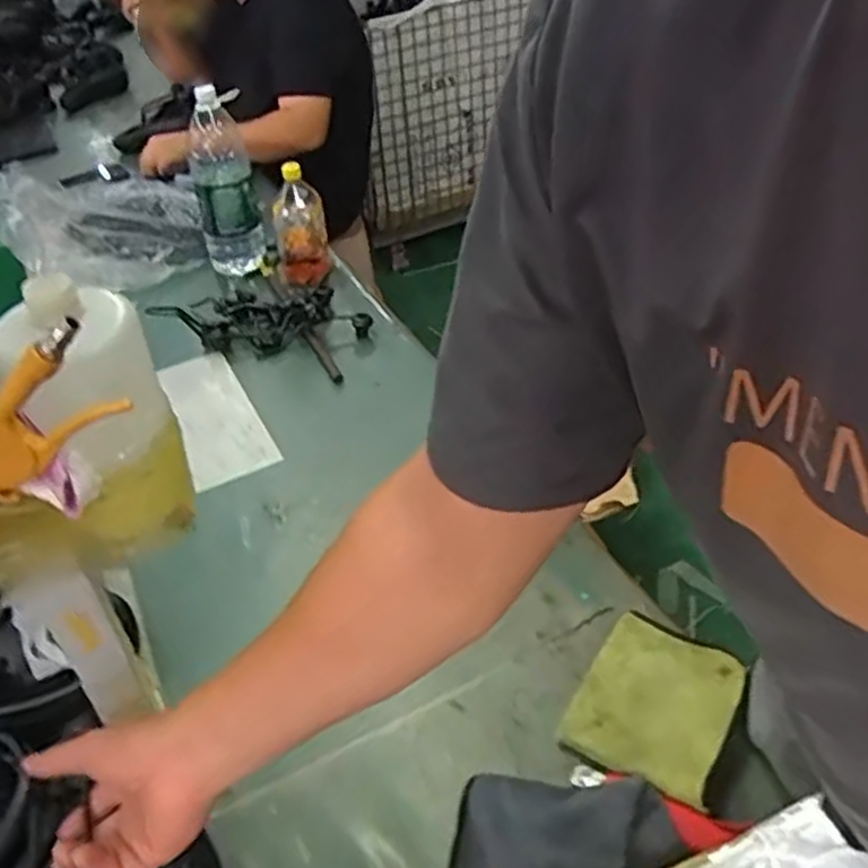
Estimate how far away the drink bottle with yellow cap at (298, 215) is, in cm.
136.5
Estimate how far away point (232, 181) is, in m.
1.333
